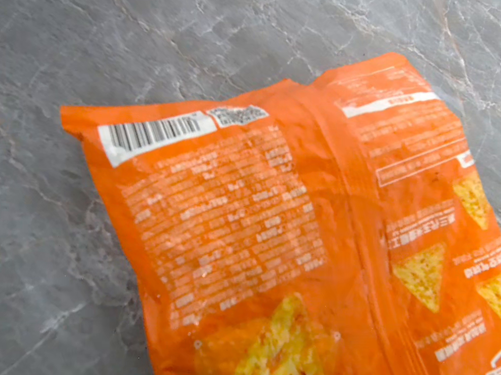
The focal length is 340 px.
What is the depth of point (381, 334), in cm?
10.4
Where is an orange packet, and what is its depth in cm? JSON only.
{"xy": [301, 213], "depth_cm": 9.7}
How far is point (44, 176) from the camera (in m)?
0.109
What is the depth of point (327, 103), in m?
0.112
